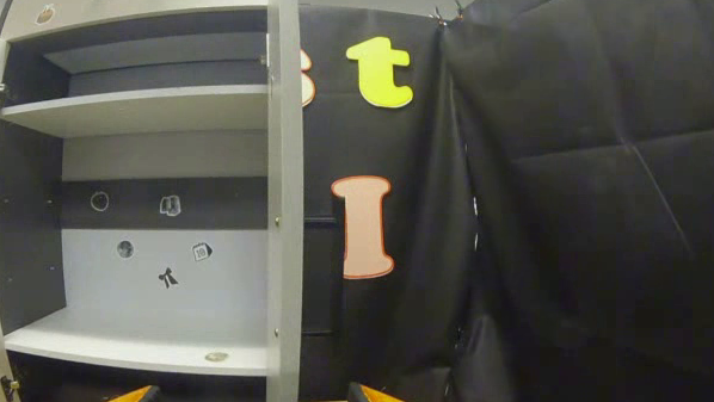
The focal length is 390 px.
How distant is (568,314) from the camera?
0.651 metres

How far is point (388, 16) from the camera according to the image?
1175 mm

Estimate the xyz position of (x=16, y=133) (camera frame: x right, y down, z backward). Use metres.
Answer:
(-0.539, -0.147, -0.433)

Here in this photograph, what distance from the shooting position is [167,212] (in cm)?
68.1

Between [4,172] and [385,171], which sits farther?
[385,171]

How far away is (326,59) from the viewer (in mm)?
1079

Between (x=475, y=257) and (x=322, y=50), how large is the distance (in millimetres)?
807

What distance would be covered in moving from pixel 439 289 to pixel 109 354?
84.5 cm

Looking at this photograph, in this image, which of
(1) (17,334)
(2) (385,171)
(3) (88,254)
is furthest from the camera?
(2) (385,171)

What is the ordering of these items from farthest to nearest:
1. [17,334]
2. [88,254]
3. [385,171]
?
[385,171] → [88,254] → [17,334]

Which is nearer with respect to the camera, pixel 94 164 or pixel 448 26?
pixel 94 164

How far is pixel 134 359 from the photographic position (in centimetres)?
41.9

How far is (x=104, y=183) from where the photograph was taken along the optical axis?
24.99 inches

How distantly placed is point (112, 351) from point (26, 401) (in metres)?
0.227

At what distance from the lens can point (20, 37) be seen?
0.368 meters

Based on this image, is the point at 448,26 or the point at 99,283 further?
the point at 448,26

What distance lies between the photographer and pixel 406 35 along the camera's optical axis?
1.173 m

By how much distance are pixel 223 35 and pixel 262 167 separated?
1.016 feet

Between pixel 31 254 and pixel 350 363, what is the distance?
842 mm

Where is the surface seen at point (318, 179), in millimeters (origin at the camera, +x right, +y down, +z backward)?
(-100, -64, -1005)

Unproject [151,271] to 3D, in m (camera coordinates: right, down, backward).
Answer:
(-0.402, 0.157, -0.664)

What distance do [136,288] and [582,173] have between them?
0.907 m

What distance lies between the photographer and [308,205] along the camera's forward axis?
3.235 ft
